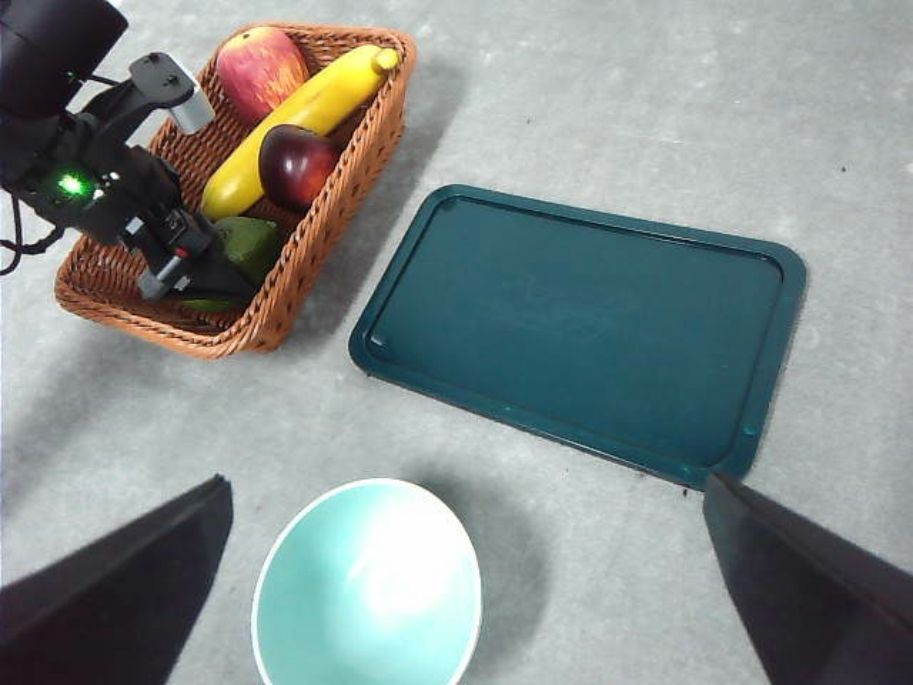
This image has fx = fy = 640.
<question>To make the centring error on the basket at (x=307, y=243) worse, should the camera be rotated left or right?
A) left
B) right</question>
<answer>B</answer>
<question>From which side should air be blown at the avocado to move it toward the photo's middle, right or left?
A) right
B) left</question>
<answer>B</answer>
<question>Where would you grab the avocado, its left or right side, to pull it in toward the middle of the image?
A) right
B) left</question>
<answer>A</answer>
